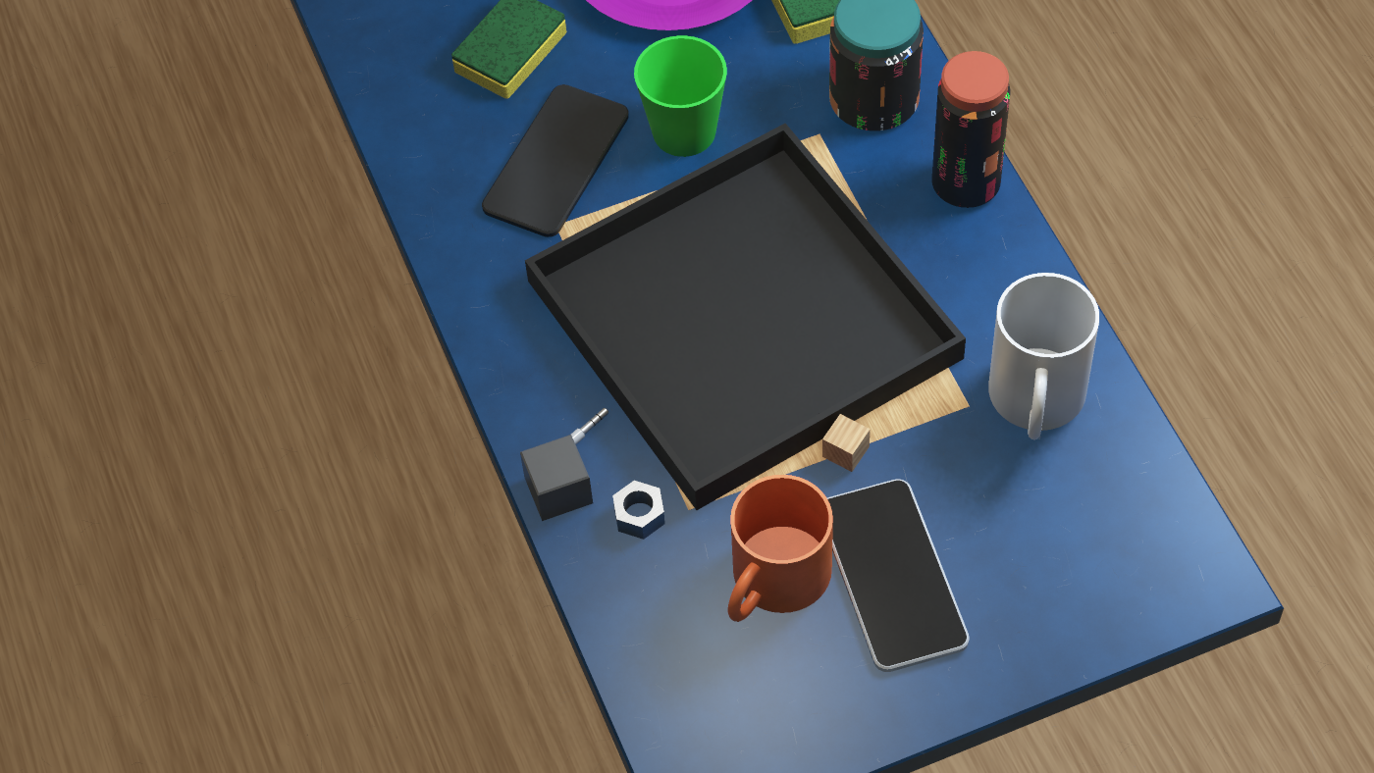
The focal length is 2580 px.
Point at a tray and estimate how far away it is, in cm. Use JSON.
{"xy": [743, 313], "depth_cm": 219.7}
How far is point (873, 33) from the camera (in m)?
2.21
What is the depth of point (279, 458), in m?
3.07
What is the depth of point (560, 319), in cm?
218.9
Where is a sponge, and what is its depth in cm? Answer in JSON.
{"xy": [508, 44], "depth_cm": 233.6}
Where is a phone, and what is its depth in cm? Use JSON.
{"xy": [555, 160], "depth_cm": 228.6}
